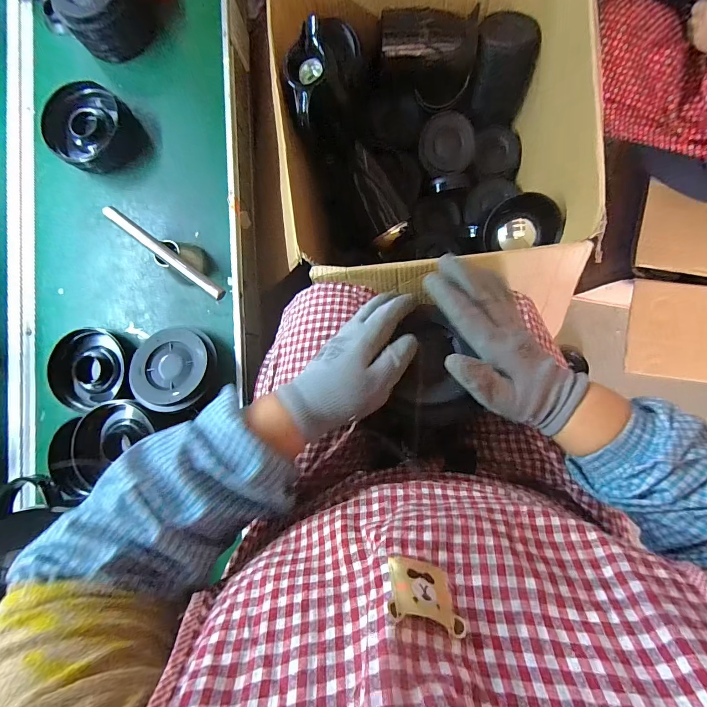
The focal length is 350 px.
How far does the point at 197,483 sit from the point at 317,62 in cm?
66.4

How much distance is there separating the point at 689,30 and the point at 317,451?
996 millimetres

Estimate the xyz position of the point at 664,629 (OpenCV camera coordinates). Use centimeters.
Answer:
(15.2, 13.4, 17.0)

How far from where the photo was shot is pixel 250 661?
0.608 feet

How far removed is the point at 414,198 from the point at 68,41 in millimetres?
669

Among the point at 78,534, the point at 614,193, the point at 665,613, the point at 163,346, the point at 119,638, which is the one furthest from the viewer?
the point at 614,193

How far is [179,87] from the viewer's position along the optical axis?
57.3 cm

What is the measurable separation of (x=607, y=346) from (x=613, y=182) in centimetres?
57.0

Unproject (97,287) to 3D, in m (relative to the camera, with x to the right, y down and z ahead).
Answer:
(-0.409, -0.106, 0.556)

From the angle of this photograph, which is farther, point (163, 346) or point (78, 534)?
point (163, 346)

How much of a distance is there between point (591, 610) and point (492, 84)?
2.870ft

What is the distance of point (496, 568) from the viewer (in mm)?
206

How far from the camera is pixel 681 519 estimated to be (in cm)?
25.3

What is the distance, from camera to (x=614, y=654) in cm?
17.1

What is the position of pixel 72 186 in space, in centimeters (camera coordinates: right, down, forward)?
(-44.5, -26.5, 55.2)

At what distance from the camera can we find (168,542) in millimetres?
238

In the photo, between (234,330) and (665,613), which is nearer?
(665,613)

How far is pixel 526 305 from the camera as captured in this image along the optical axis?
0.417m

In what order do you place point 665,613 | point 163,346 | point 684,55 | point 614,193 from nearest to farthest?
point 665,613 → point 163,346 → point 684,55 → point 614,193

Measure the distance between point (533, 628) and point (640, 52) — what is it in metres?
0.992

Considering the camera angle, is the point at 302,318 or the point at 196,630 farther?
the point at 302,318

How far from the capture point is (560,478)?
13.93 inches

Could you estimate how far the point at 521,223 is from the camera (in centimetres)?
63.3
